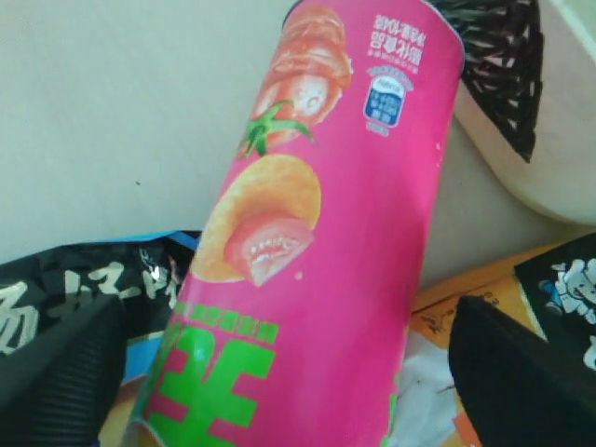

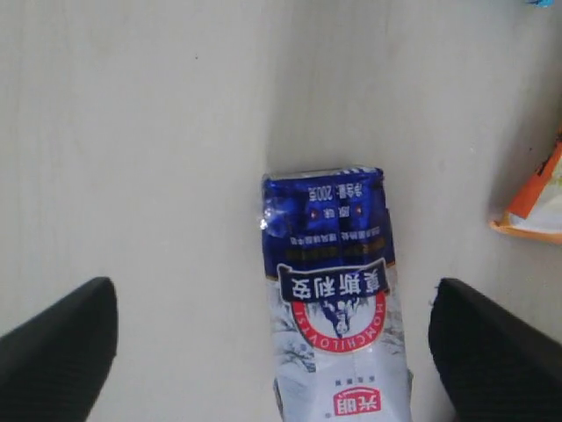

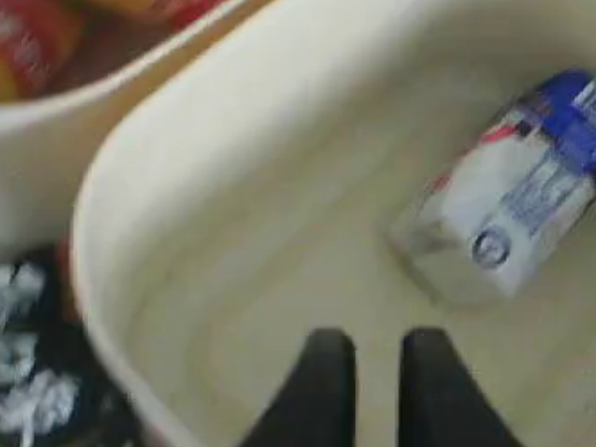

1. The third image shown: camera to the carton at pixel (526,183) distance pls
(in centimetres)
32.0cm
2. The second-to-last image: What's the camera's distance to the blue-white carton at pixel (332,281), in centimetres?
16.2cm
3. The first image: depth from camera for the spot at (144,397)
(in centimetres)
10.6cm
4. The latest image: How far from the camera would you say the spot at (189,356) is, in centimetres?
32.6cm
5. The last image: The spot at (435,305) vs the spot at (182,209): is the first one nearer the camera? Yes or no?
no
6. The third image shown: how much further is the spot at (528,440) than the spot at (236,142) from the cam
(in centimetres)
5.8cm
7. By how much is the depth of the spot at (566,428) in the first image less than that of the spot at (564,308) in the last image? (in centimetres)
28.7cm
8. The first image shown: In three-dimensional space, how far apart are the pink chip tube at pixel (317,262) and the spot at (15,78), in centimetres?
16.7cm
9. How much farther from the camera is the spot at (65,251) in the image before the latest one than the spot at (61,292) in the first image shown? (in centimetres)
4.6cm
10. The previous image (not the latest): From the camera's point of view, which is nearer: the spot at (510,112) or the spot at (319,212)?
the spot at (319,212)
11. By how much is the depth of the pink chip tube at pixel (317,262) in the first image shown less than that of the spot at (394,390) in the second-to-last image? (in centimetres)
5.8cm
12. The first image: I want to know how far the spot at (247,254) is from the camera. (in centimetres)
10.7cm
